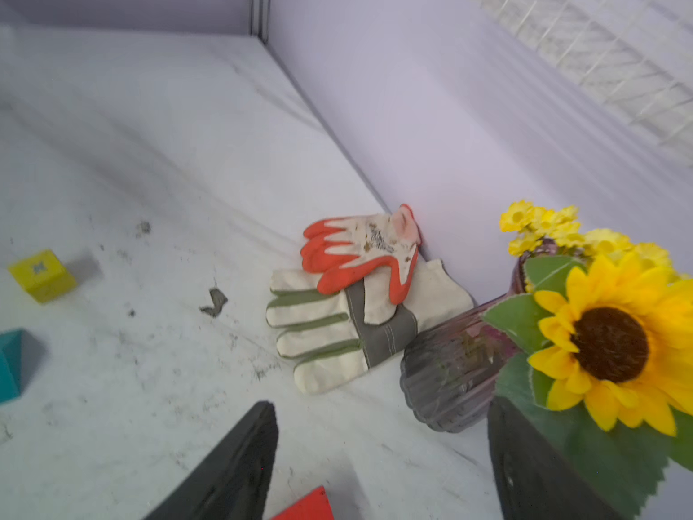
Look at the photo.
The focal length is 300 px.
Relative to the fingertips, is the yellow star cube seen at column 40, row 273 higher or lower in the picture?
Higher
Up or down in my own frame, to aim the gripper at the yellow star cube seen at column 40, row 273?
Down
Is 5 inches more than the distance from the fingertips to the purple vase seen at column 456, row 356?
No
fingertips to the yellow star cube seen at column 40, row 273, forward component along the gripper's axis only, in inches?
About 7 inches
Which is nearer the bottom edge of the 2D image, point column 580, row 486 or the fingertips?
Point column 580, row 486
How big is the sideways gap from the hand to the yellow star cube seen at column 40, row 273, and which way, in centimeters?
Left: 30 centimeters
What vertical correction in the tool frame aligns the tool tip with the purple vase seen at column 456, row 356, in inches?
Down: 5 inches
